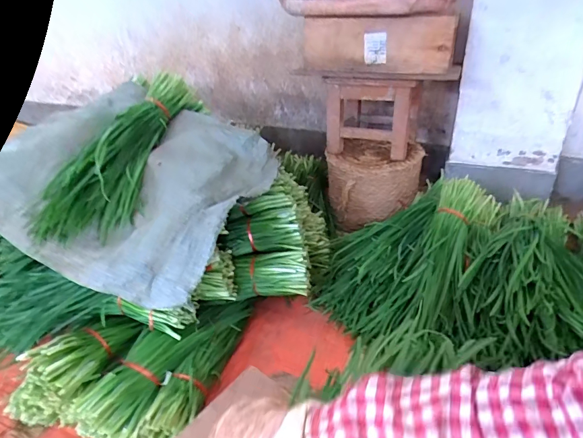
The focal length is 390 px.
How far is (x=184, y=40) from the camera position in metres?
1.46

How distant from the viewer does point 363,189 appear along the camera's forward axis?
1100mm

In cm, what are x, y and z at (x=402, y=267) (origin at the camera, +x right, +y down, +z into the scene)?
(24.6, 10.9, 87.7)

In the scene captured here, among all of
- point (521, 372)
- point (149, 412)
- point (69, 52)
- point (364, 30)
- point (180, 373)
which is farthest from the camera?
point (69, 52)

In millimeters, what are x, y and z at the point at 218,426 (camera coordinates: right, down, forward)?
(-68, 192, 366)

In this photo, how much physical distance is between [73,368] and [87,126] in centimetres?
52.5

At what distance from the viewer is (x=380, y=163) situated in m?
1.10

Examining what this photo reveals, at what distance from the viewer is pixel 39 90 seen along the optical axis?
1.96 meters

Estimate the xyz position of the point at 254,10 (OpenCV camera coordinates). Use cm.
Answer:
(-11.9, -67.8, 128.3)

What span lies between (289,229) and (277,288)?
133 millimetres

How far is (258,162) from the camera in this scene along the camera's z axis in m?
0.91

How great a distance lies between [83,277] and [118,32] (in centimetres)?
127.8

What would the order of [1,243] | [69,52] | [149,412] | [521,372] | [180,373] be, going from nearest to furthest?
[521,372] → [149,412] → [180,373] → [1,243] → [69,52]

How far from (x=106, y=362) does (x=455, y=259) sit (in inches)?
28.93

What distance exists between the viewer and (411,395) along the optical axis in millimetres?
304

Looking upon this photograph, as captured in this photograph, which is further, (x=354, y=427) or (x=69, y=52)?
(x=69, y=52)

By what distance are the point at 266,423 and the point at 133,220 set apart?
581mm

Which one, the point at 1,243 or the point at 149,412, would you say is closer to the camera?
the point at 149,412

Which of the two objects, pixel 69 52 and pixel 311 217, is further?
pixel 69 52

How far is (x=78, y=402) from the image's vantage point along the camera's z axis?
25.79 inches

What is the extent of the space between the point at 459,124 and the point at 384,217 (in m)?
0.35

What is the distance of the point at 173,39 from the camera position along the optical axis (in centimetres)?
149.3

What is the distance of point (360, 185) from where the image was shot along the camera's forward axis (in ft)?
3.59
